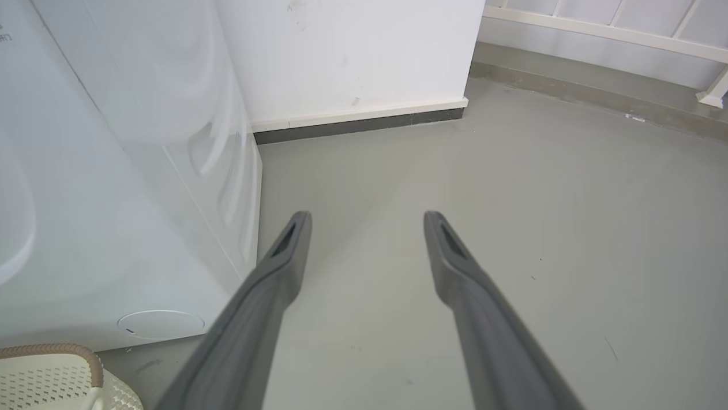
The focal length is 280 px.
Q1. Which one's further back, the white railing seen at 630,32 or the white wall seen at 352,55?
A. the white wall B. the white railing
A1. B

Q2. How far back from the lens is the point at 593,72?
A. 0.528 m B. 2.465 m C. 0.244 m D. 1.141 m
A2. D

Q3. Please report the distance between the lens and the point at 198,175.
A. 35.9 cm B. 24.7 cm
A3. A

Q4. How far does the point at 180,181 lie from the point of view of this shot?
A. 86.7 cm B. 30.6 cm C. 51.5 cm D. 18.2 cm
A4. B

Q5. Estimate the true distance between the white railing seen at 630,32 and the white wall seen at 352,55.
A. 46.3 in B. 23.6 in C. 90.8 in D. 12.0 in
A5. A

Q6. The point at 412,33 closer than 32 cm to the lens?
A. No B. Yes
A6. A

